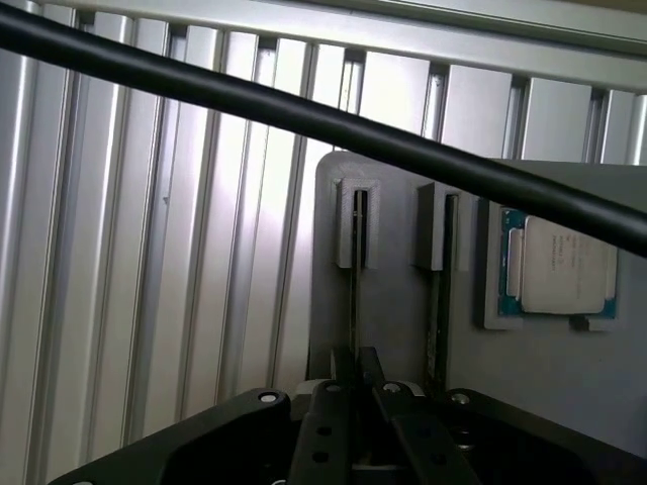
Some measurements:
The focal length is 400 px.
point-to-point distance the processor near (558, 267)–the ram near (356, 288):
3.3 in
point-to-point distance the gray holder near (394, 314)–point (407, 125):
3.4 in
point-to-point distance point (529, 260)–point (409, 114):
3.2 in
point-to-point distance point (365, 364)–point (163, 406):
4.0 in
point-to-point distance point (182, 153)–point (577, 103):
7.3 in
